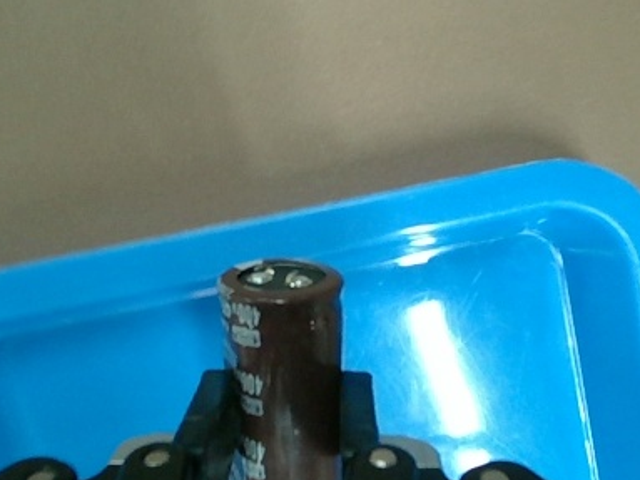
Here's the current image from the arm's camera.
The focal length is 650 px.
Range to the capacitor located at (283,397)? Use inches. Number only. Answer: 5.8
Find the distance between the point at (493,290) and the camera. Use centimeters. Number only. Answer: 21.8
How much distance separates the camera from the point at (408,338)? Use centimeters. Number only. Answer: 21.9
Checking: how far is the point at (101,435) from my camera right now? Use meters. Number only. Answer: 0.220
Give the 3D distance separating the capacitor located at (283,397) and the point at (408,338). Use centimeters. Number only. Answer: 8.1
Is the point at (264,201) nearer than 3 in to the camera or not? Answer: No
